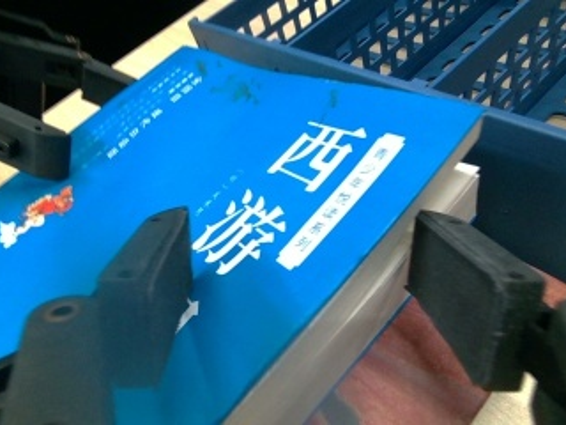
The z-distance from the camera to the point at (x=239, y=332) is 9.0 cm.
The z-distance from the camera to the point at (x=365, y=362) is 11.4 cm.
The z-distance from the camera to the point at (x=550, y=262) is 15.2 cm.
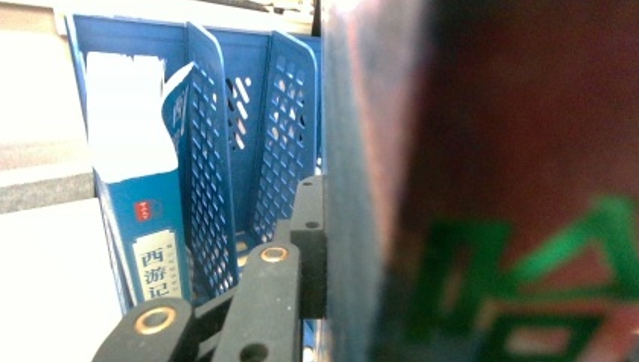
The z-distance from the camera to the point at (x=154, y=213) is 15.6 cm.
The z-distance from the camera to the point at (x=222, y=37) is 30.6 cm.
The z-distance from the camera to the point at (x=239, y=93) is 34.8 cm.
